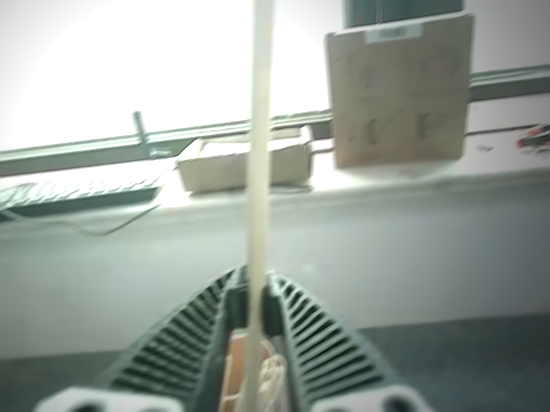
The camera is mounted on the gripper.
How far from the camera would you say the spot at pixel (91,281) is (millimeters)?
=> 571
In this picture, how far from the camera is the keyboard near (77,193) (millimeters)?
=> 588
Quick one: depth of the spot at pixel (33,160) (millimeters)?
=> 935
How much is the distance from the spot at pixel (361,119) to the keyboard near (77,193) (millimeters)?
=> 434
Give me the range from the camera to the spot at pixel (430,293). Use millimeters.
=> 580
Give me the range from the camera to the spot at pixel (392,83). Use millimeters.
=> 520
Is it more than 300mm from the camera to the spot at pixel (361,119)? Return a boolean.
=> true
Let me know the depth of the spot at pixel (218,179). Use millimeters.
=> 530
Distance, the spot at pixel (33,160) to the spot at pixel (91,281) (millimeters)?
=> 534
